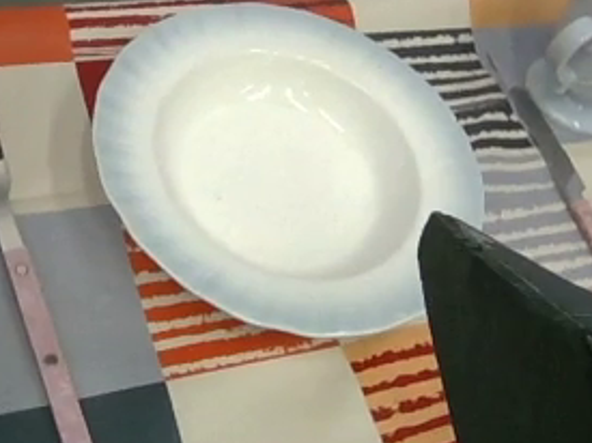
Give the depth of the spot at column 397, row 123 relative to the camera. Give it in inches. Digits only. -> 19.1
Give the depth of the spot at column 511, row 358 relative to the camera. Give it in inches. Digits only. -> 4.6
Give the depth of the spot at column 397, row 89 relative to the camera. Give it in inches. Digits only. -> 19.4
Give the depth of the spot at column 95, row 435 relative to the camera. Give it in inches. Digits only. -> 14.5
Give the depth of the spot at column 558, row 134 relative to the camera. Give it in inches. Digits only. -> 22.4
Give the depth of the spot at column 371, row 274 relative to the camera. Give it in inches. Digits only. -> 16.7
